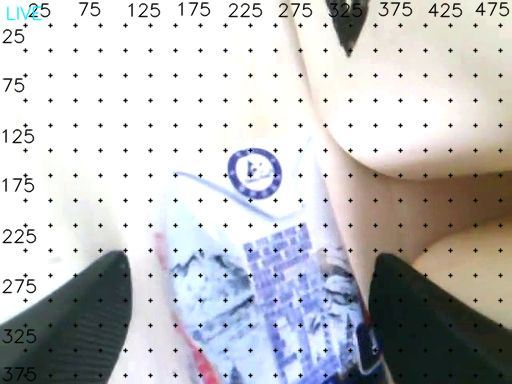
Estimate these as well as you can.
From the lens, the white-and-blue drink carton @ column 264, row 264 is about 9 cm away.
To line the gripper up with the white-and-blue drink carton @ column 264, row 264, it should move 0 cm to the right and 2 cm up.
